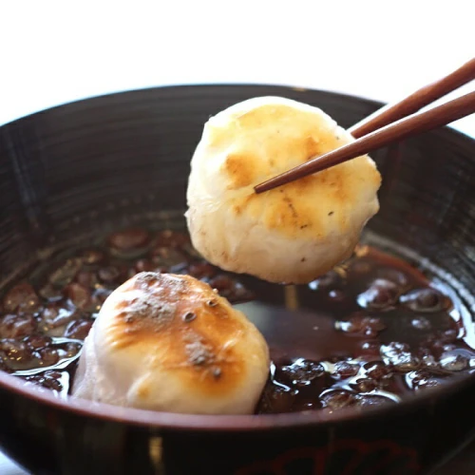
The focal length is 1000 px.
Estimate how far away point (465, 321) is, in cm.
30.5
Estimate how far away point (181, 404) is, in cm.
23.4
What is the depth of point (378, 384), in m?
0.276
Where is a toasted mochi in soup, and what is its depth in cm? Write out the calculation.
Location: (173, 351)
Opposite edges: (85, 339), (268, 362)
Apparent size = √((268 − 85)² + (362 − 339)²) = 184 px
Actual size ≈ 4.5 cm
Distance = focal length × actual size ÷ apparent size = 1000 × 4.5 ÷ 184 = 24.5 cm
